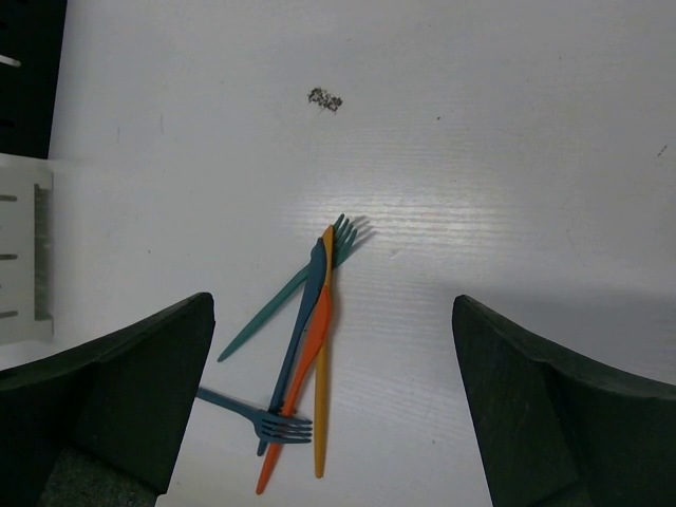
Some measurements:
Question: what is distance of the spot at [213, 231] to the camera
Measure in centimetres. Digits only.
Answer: 35

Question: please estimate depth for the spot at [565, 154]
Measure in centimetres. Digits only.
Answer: 23

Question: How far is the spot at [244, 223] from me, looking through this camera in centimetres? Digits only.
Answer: 34

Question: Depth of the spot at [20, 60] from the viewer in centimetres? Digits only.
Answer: 42

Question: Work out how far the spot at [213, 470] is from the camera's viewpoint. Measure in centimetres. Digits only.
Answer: 36

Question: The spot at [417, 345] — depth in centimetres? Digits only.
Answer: 27

